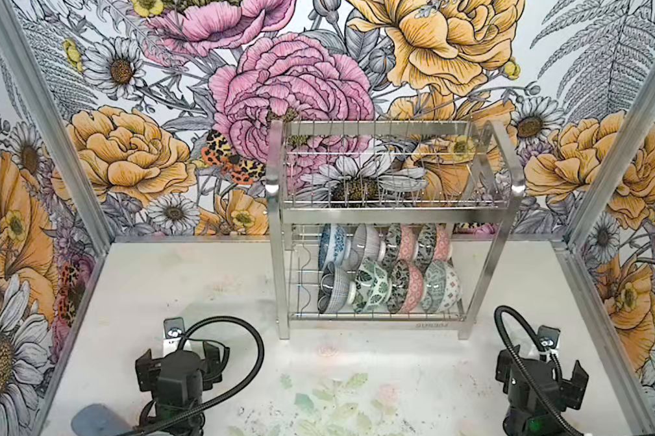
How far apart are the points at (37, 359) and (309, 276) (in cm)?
57.7
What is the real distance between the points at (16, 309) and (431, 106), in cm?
89.0
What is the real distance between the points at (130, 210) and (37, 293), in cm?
31.7
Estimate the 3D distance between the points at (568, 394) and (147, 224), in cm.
99.3
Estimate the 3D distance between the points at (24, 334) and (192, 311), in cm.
31.9
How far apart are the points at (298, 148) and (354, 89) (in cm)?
17.3
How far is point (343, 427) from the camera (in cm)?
91.9
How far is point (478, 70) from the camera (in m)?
0.95
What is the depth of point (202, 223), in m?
1.23
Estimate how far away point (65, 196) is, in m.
1.08
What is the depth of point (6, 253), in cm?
87.7
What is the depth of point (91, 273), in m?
1.21
